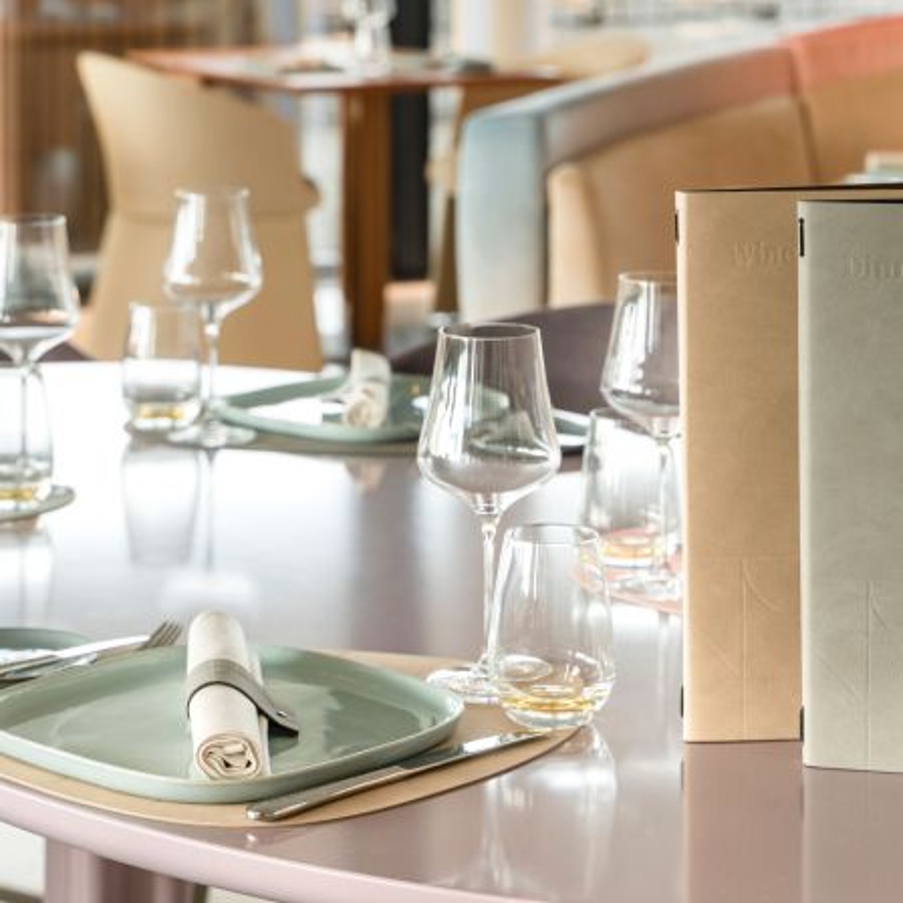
Ranking the white folded napkin @ (224, 704) and the point at (196, 343) by distance from the camera, which comes out farther? The point at (196, 343)
The silver knife @ (383, 775) is how far from the camera (m)? 1.71 m
What's the depth of the sage green plate @ (359, 436) in this frame (m)? 2.50 m
